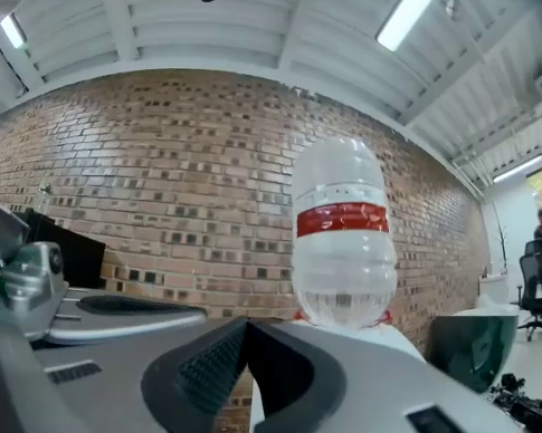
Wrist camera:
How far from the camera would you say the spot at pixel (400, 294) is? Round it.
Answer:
The spot at pixel (400, 294) sits about 0.89 m away.
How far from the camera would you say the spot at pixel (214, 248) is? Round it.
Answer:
The spot at pixel (214, 248) sits about 0.66 m away.
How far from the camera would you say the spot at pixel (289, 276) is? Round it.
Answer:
The spot at pixel (289, 276) sits about 0.72 m away.
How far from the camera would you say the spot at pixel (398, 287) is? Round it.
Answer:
The spot at pixel (398, 287) sits about 0.90 m away.
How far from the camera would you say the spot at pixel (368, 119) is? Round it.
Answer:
The spot at pixel (368, 119) sits about 1.40 m away.
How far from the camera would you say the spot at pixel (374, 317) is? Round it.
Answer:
The spot at pixel (374, 317) sits about 0.28 m away.
